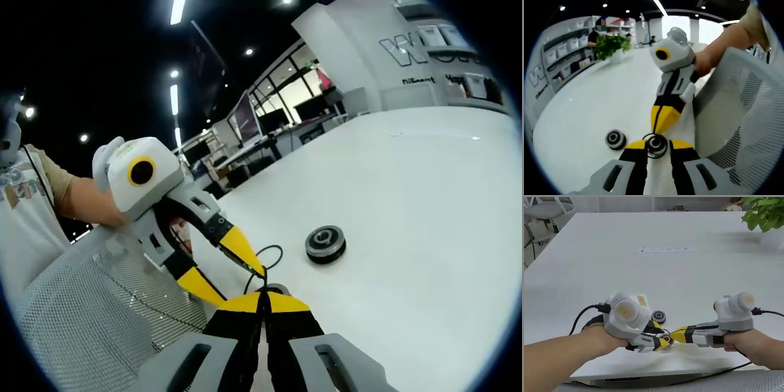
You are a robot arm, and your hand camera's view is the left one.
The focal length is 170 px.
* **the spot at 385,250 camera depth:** 13.2 cm
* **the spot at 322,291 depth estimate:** 13.6 cm
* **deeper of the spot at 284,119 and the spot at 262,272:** the spot at 284,119
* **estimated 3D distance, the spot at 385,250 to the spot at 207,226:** 16.8 cm
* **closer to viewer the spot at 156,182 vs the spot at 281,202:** the spot at 156,182
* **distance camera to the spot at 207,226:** 14.6 cm
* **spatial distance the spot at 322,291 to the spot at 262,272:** 5.9 cm
